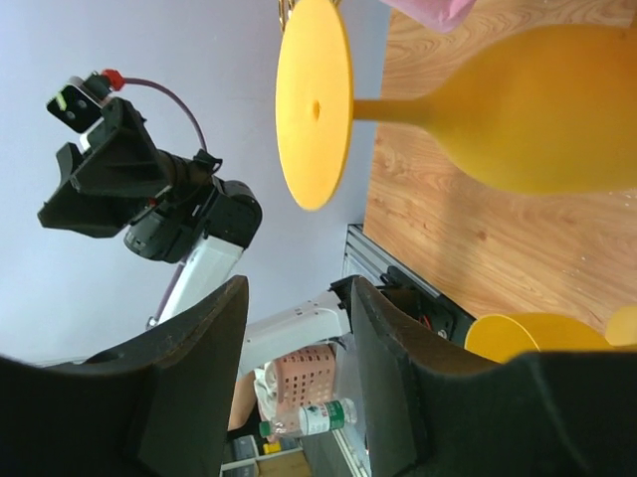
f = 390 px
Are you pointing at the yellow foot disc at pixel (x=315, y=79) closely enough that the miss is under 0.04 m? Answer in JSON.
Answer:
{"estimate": false}
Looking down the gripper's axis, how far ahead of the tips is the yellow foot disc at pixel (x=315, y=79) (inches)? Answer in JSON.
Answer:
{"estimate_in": 1.9}
